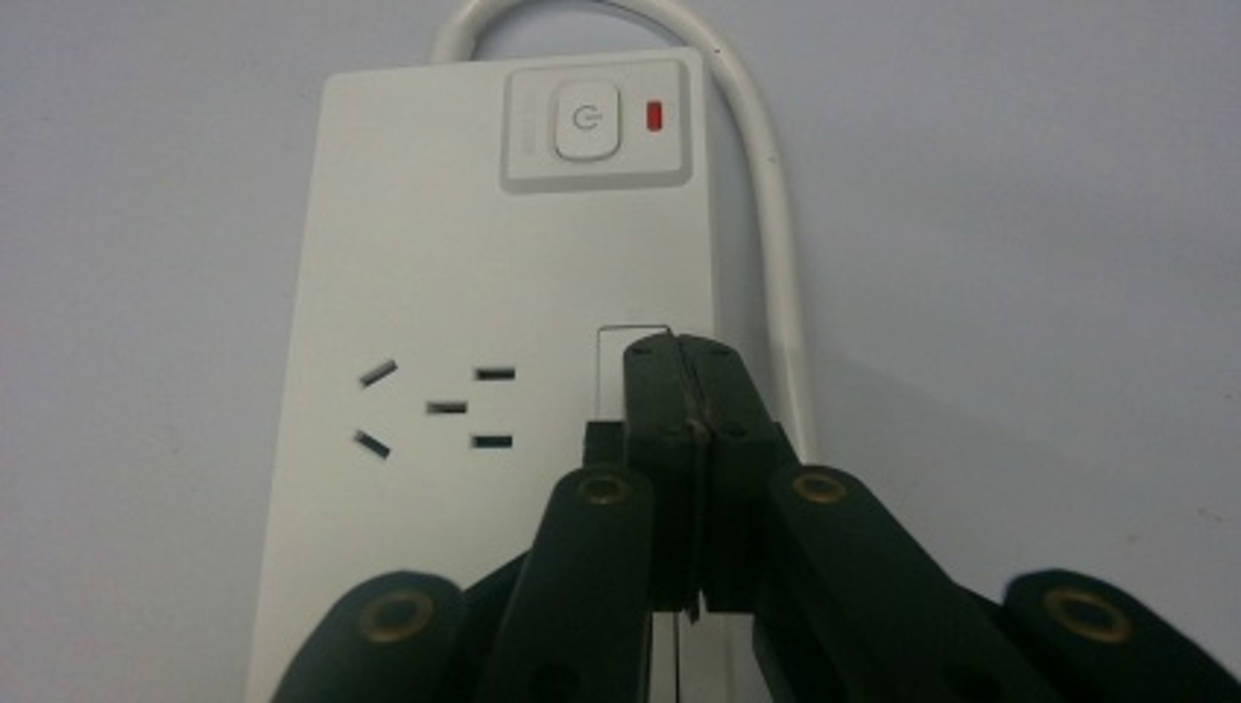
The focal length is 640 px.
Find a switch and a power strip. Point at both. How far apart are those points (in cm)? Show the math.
Switch: at (586, 124), depth ≈ 12.7 cm
Power strip: at (484, 294), depth ≈ 12.4 cm
Difference in the image plane ≈ 3.9 cm
Depth difference = 12.7 − 12.4 = 0.3 cm
Distance = √(difference in the image plane² + depth difference²) = √(3.9² + 0.3²) = 3.9 cm
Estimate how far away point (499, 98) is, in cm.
13.3
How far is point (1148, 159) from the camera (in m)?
0.140
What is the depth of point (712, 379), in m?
0.088
